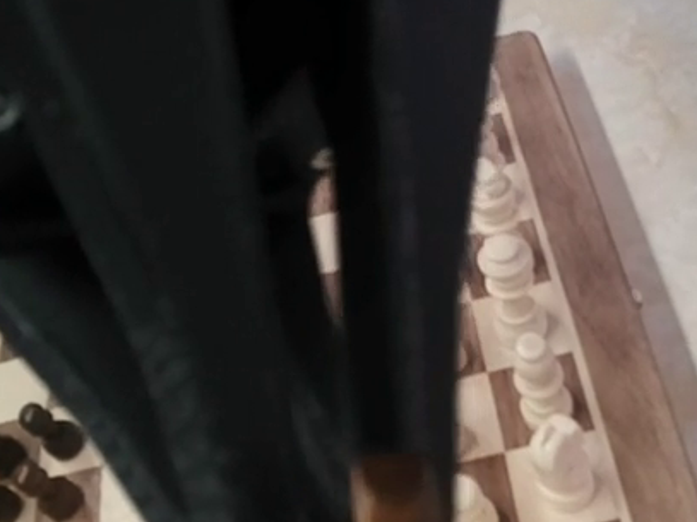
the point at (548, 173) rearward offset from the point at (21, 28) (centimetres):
26.8
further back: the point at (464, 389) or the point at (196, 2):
point at (464, 389)
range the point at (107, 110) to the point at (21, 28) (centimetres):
1.0
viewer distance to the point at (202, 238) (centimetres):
7.4
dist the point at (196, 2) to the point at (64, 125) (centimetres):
1.5
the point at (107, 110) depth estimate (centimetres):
6.9
